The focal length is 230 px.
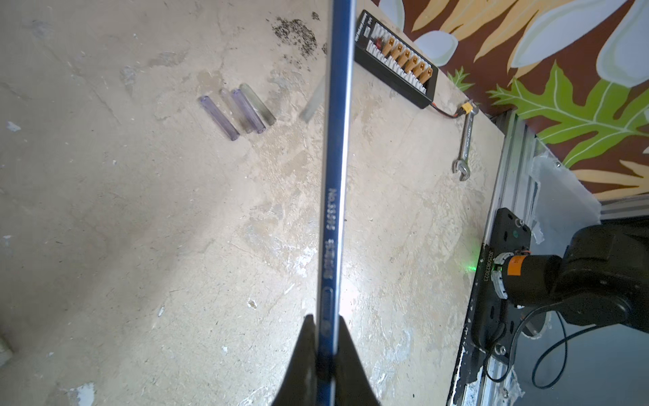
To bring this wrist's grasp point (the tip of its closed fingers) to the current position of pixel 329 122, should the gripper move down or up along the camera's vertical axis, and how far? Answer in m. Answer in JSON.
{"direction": "up", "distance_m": 0.070}

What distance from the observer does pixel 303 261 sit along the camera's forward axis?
0.767 ft

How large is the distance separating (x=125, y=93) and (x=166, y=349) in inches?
8.25

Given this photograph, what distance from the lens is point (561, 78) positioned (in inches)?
14.50

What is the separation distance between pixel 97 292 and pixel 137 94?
161 millimetres

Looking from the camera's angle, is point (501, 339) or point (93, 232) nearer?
point (93, 232)

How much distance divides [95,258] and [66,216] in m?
0.037

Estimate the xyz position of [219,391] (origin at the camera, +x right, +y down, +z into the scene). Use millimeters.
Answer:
(-85, 146, 187)

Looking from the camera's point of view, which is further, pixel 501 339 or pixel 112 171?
pixel 501 339

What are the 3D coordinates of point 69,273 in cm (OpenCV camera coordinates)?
(-18.8, 5.0, 16.8)

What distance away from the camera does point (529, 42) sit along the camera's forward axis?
355mm

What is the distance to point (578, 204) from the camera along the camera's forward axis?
0.450 metres

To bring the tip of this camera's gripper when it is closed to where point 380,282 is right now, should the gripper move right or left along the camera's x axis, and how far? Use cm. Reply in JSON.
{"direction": "right", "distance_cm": 6.6}

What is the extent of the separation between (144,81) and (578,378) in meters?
0.680

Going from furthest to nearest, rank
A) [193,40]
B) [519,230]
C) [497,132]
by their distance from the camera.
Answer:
[497,132] → [519,230] → [193,40]

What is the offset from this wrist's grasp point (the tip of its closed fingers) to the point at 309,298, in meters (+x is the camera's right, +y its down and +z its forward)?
(-0.014, 0.041, 0.133)

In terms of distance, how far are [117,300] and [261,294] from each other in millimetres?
108

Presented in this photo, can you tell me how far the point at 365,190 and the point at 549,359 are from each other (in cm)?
36.9

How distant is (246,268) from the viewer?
21.3 cm

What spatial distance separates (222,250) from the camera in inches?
8.21

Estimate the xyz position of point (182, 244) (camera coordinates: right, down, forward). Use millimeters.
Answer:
(-122, 35, 198)

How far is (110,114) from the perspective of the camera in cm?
19.8

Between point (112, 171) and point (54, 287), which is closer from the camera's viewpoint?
point (54, 287)

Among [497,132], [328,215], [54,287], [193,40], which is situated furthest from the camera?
[497,132]

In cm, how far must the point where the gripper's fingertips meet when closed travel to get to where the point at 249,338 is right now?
14.1

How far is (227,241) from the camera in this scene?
0.212 m

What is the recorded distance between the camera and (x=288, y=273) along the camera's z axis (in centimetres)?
22.6
